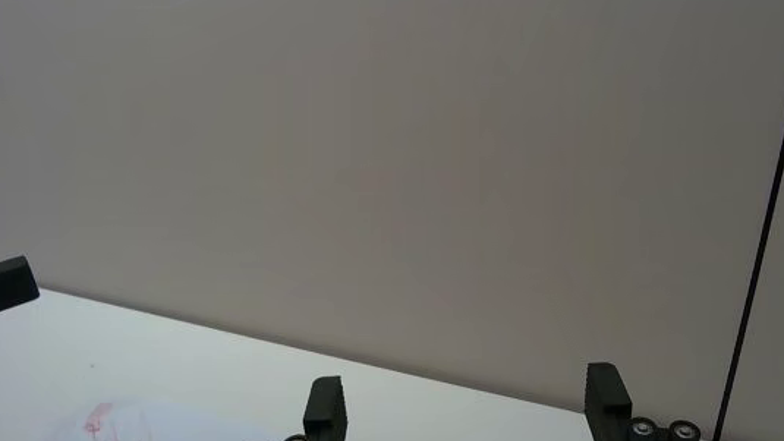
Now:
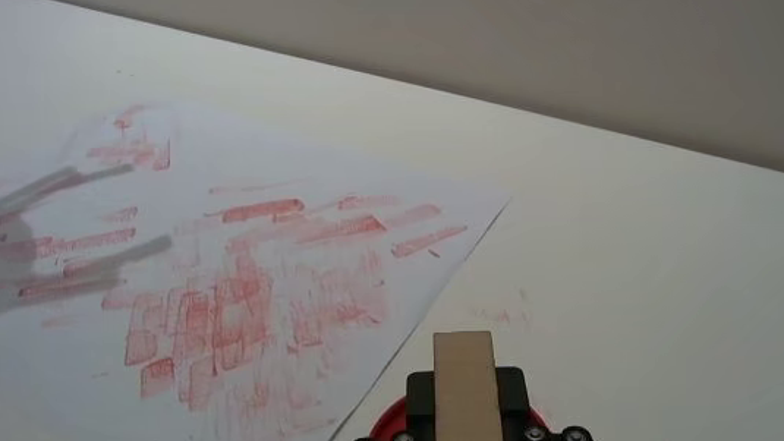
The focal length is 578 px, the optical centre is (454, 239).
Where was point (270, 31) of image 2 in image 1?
[220, 315]
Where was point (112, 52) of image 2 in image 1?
[69, 340]
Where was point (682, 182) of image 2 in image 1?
out of view
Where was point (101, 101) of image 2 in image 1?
[68, 401]
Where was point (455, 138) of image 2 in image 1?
[392, 419]
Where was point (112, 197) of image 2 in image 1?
out of view
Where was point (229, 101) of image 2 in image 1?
[190, 393]
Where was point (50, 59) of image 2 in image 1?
[8, 353]
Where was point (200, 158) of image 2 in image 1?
out of view
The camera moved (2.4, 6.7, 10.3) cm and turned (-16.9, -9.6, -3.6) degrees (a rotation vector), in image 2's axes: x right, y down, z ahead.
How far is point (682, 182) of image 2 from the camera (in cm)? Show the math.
In image 1: out of view, so can't triangulate
Depth ≈ 33.1 cm
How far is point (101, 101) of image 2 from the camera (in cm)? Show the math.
In image 1: (68, 401)
Lens distortion: small
Without the rotation = (68, 401) rotated by (16.9, 9.6, 3.6) degrees = (201, 201)
Shift in x = 201 - 101 = 100 px
Pixels from centre = 201 - 454 = -253 px
Depth = (focal length × move right - pixels from centre × move ahead) / shift = (578 × 2.4 - (-253) × 10.3) / 100 = (1387.2 - (-2605.9)) / 100 = 3993.1 / 100 = 39.9 cm
